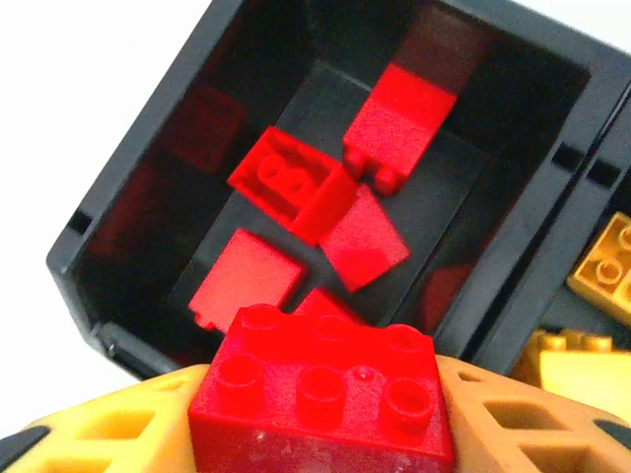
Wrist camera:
1. Guess how far the spot at <510, 368> is from the lens. Use millimetres.
102 mm, roughly.
2. Estimate the true distance between the spot at <223, 175> and the spot at <233, 292>. Use millimetres.
My estimate is 55 mm.
3. From where the camera stands, is the spot at <540, 95> or the spot at <276, 163> closer?
Pretty sure it's the spot at <540, 95>.
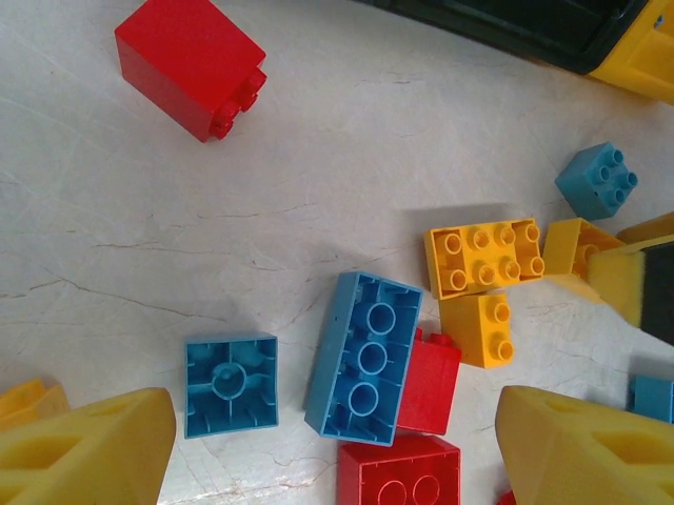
4. Guess how far the spot at <591, 483> is from the lens. Use millimetres.
61 mm, roughly.
5. Estimate the true distance between the spot at <570, 18> and the spot at <451, 78>. Use millimetres.
My estimate is 60 mm.
6. From where the camera stands, is the spot at <451, 78> or the spot at <136, 358> closer?
Pretty sure it's the spot at <136, 358>.
